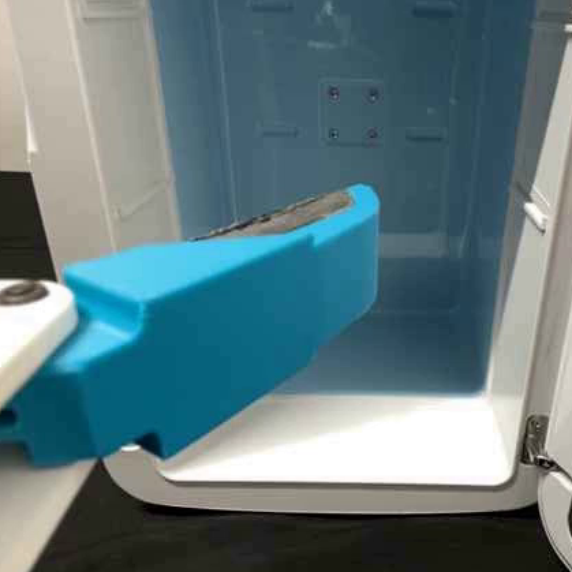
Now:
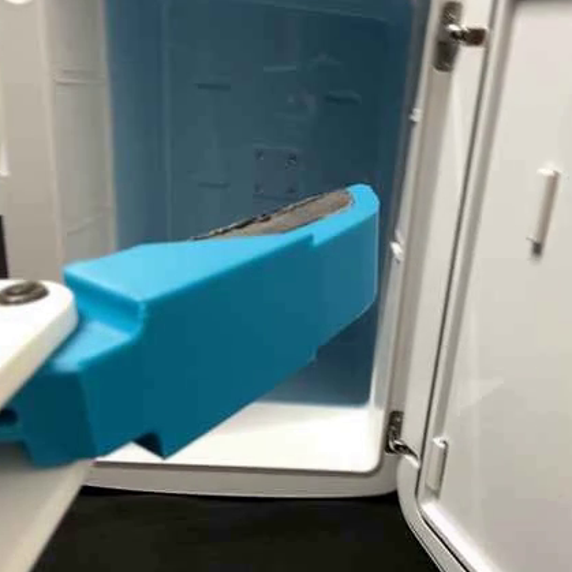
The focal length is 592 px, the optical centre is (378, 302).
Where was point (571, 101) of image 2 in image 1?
out of view
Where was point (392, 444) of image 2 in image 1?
[533, 457]
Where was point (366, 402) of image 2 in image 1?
[481, 388]
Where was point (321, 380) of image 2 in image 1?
[420, 360]
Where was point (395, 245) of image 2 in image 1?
[532, 207]
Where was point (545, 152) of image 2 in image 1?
out of view
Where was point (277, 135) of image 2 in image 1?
[354, 66]
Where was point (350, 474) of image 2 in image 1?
[476, 488]
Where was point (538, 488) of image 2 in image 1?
out of view
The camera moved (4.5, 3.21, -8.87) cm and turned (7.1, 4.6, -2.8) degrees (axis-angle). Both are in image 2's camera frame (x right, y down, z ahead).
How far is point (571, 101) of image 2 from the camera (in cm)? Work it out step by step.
In image 1: out of view, so can't triangulate
Depth ≈ 27.1 cm
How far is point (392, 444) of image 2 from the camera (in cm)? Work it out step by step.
In image 1: (533, 457)
Lens distortion: small
Without the rotation = (533, 457) rotated by (-7.1, -4.6, 2.8) degrees = (479, 541)
Disparity in y = 541 − 444 = 97 px
Pixels from centre = 541 − 302 = 239 px
Depth = (focal length × move down − pixels from centre × move ahead) / disparity = (592 × 3.21 − 239 × (-8.87)) / 97 = (1900.32 − (-2119.93)) / 97 = 4020.25 / 97 = 41.4 cm
